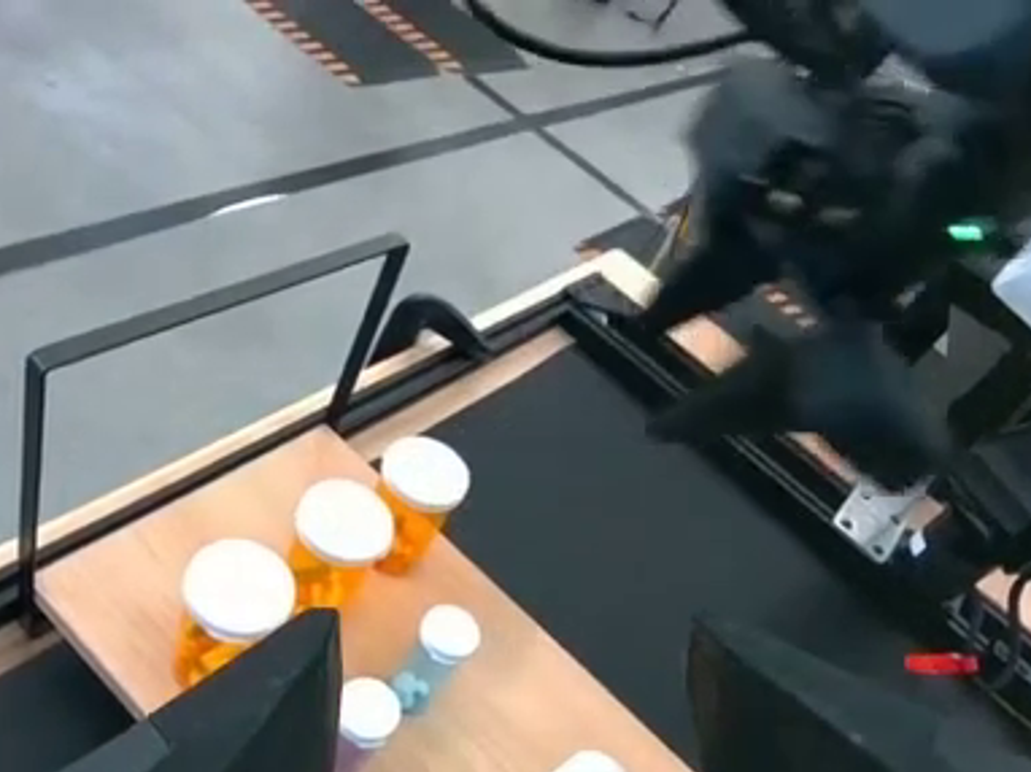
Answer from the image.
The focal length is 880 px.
- Which way should someone move the broad white cap at pixel (341, 514) so it appears centred left-to-right in the photo, with the camera unchanged?
[a] left
[b] right
- [b]
- Does the broad white cap at pixel (341, 514) span more than 0.092 m in width?
[a] No
[b] Yes
- [a]
- To be placed on the broad white cap at pixel (341, 514), does the small blue-grey bottle have to go down or up in the frame?
[a] down
[b] up
- [b]
